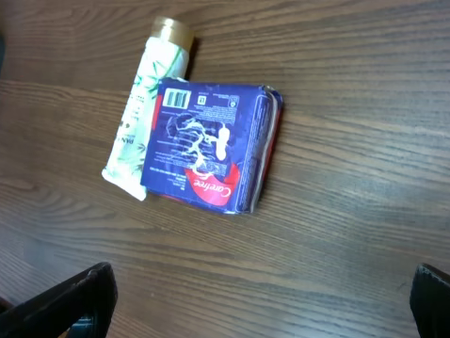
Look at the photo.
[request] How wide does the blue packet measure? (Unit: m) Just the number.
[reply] 0.124
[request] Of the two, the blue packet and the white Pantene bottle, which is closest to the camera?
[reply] blue packet
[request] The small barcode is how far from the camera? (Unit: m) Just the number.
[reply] 0.306
